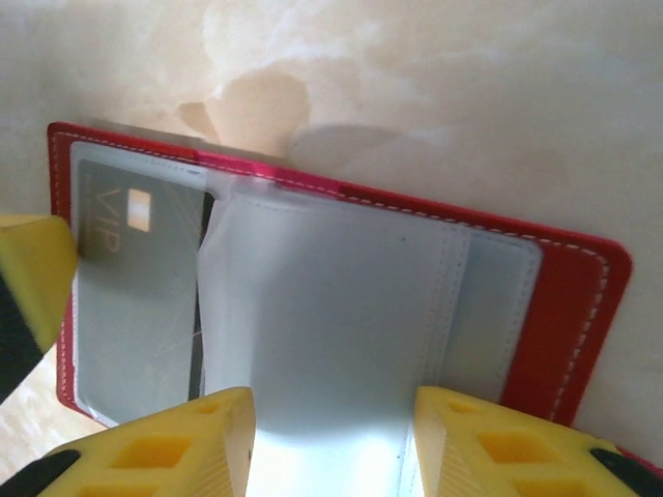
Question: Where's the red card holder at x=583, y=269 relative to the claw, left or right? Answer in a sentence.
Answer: Relative to the gripper, the red card holder at x=583, y=269 is on the right.

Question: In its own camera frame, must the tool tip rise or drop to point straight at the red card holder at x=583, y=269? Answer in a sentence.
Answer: Judging by the wrist camera, the tool tip reaches alignment with the red card holder at x=583, y=269 by moving up.

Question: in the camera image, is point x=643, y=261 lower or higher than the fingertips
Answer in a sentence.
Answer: Point x=643, y=261 is higher in the camera image.

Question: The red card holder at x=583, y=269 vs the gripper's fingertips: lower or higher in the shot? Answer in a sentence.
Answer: In the shot, the red card holder at x=583, y=269 appears higher than the gripper's fingertips.

